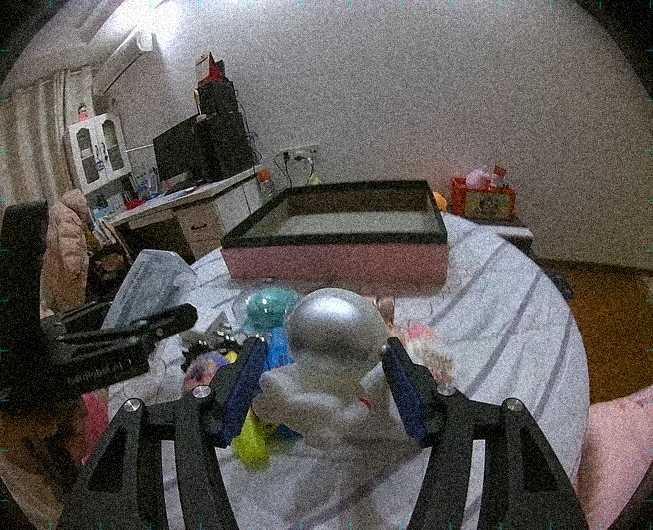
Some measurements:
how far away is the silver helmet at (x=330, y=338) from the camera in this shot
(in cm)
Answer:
8.2 cm.
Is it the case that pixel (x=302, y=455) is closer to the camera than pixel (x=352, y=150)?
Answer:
Yes.
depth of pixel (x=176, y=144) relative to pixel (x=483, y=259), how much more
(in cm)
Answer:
100.7 cm.
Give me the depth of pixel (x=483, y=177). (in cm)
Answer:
95.2 cm.
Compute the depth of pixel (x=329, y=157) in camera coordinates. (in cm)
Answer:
128.1 cm.
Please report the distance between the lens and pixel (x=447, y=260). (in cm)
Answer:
23.1 cm.
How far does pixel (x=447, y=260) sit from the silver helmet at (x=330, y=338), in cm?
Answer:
19.7 cm.
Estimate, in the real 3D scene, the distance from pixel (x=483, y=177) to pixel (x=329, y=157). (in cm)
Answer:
82.9 cm.
